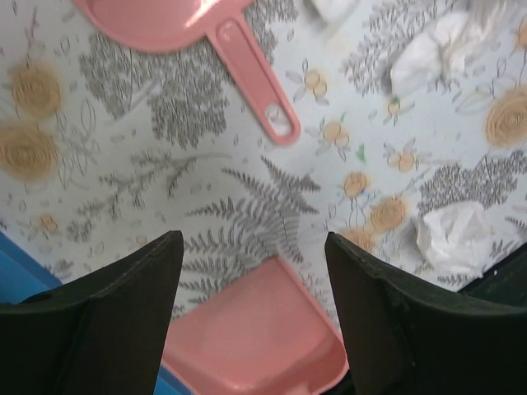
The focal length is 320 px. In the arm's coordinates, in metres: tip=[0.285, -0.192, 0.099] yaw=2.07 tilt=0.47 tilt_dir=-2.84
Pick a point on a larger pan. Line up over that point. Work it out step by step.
Larger pan: pixel (255, 329)
Spot straight below the gripper: (243, 179)
Offset right in the picture ~ 0.010 m
Offset up in the picture ~ -0.144 m
Picture right, in the arm's axes = (cos(yaw), sin(yaw)) = (cos(2.07), sin(2.07)) = (-0.479, 0.878)
Picture up, in the arm's axes = (-sin(yaw), cos(yaw)) = (-0.878, -0.479)
Move = offset right * picture right + offset up * picture up = 0.010 * (-0.479, 0.878) + (-0.144) * (-0.878, -0.479) = (0.122, 0.078) m
Goal = tip + move = (0.285, -0.192) + (0.122, 0.078) = (0.407, -0.114) m
Length of the move = sqrt(0.122**2 + 0.078**2) = 0.145 m
Lined up before moving (within 0.02 m)? 0.145 >= 0.02, so no
